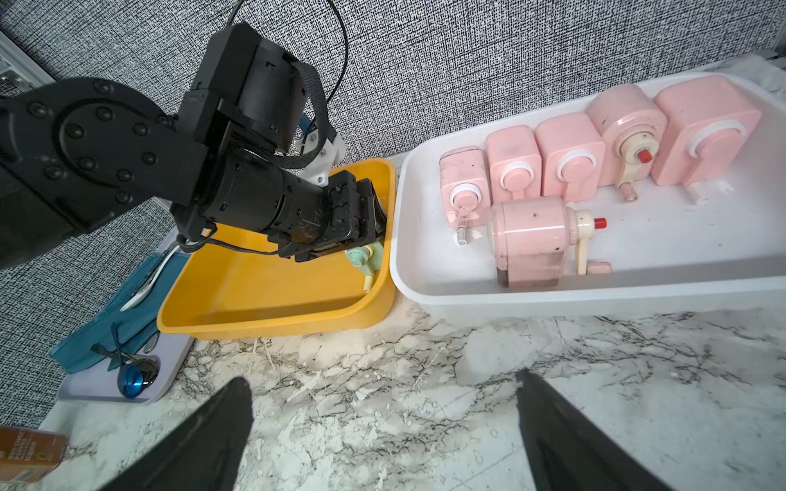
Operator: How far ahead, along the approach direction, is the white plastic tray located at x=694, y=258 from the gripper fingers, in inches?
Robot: 6.4
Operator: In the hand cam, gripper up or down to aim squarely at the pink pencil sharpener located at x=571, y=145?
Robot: up
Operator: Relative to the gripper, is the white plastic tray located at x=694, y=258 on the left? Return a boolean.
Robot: false
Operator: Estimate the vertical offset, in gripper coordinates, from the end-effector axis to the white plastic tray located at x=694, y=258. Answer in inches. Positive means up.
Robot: -1.7
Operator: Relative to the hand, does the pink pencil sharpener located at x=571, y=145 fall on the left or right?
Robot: right
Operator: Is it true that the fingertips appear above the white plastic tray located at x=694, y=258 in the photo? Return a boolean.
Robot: false
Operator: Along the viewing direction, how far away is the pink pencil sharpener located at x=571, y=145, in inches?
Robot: 11.4
